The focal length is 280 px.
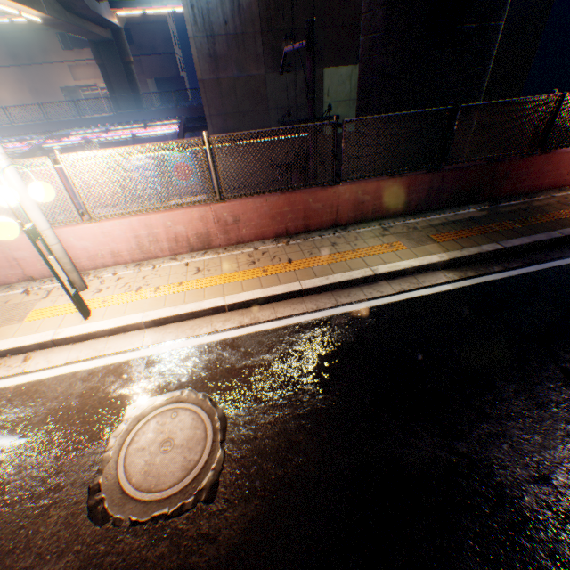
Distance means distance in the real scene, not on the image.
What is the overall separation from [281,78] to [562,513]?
1706 cm

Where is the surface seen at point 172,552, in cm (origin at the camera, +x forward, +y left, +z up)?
(254, 100, -238)

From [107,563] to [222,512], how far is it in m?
1.02

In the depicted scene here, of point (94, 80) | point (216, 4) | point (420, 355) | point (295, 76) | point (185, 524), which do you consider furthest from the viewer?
point (94, 80)

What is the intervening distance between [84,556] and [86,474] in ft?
2.45

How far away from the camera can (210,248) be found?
20.9 feet

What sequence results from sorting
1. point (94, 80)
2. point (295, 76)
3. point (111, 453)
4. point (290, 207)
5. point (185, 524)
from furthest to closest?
point (94, 80) → point (295, 76) → point (290, 207) → point (111, 453) → point (185, 524)

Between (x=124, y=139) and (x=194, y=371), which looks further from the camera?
(x=124, y=139)

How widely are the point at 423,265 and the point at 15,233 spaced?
624 centimetres

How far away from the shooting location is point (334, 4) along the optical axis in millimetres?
12938

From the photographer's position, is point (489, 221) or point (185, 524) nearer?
point (185, 524)

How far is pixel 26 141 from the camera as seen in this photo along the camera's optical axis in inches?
681

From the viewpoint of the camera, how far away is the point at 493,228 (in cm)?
624

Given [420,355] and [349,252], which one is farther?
[349,252]

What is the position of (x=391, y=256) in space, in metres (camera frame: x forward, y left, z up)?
(5.67, -2.12, 0.56)

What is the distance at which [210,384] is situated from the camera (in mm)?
3889

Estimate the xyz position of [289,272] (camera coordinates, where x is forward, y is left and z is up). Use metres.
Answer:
(5.51, -0.09, 0.25)

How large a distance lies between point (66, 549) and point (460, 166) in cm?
899

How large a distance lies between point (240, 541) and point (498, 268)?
5.92 meters

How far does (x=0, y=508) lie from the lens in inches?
114

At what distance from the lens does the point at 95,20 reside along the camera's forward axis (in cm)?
2089

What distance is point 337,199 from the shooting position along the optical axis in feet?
20.9

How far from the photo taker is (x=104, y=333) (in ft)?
15.3
